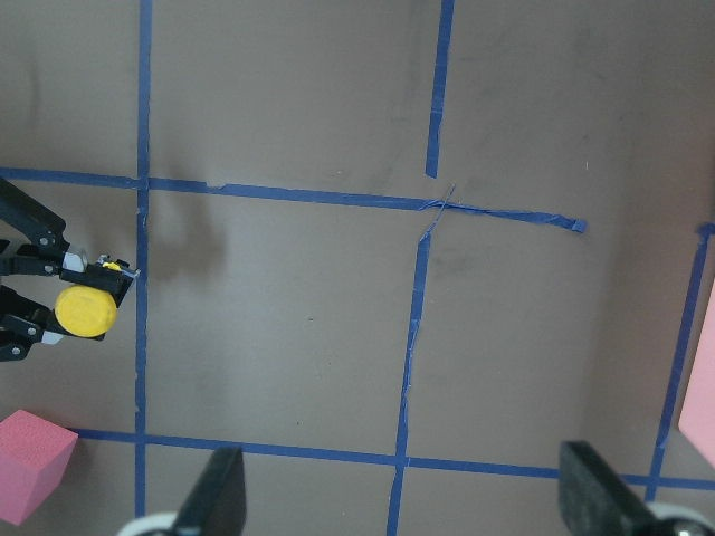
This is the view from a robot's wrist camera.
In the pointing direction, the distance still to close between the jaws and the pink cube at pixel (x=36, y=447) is 27.2 centimeters.
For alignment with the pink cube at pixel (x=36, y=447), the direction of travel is left.
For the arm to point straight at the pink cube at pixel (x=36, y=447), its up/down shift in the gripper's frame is 12.5 centimeters down.
